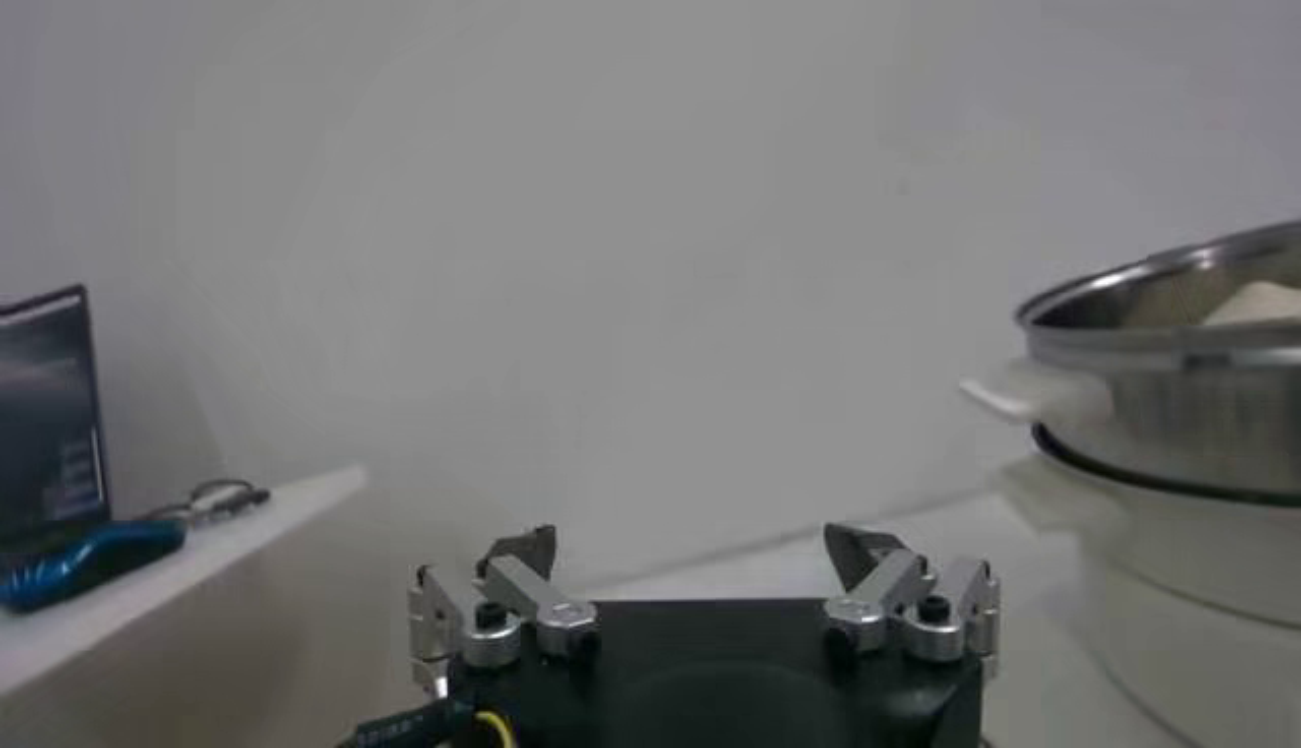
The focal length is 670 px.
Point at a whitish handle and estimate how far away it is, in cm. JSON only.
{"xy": [1031, 393], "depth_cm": 33.3}
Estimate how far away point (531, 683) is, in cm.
14.3
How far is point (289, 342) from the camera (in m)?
0.74
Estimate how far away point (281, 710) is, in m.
0.83
